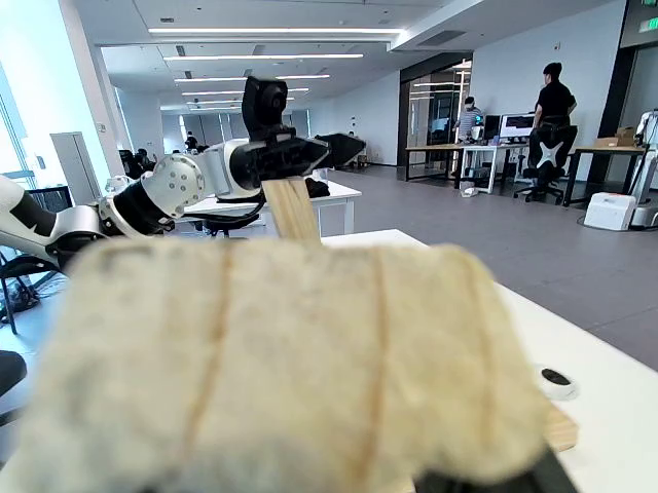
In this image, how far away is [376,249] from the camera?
0.213 feet

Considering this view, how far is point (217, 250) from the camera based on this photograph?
62mm

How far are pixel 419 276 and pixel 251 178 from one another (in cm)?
32.2

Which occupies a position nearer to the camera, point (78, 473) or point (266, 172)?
point (78, 473)

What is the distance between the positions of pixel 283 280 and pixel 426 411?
0.03m

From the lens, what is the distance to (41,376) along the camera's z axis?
2.01 inches

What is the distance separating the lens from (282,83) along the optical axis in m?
0.32

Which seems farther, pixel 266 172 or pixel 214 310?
pixel 266 172

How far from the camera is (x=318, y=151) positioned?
1.027 ft

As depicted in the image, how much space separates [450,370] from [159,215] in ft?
1.35

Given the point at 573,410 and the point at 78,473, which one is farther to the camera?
the point at 573,410

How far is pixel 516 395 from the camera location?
0.06m

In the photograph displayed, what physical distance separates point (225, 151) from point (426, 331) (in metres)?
0.35

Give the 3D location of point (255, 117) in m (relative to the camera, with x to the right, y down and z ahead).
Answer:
(-0.071, -0.163, 0.326)

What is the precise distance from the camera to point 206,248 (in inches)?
2.50

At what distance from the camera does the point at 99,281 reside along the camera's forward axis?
0.06 metres

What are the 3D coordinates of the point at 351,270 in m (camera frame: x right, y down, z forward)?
(0.005, -0.001, 0.061)

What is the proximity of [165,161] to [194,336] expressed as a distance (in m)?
0.38

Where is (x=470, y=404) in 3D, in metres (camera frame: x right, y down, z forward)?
(0.025, 0.023, 0.054)

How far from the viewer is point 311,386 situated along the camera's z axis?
5.3 cm
